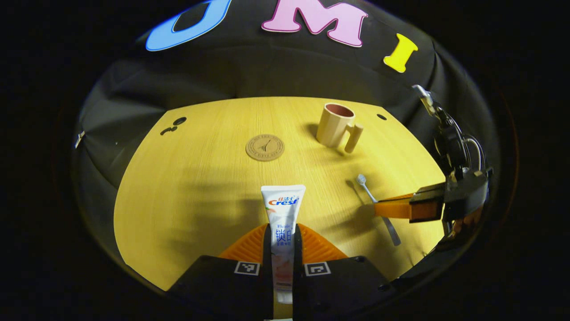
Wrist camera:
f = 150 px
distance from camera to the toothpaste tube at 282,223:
13.0 centimeters
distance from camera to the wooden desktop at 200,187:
23.7 centimeters
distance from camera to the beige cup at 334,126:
29.1 centimeters
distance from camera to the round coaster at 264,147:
31.8 centimeters
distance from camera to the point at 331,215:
22.7 centimeters
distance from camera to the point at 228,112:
41.8 centimeters
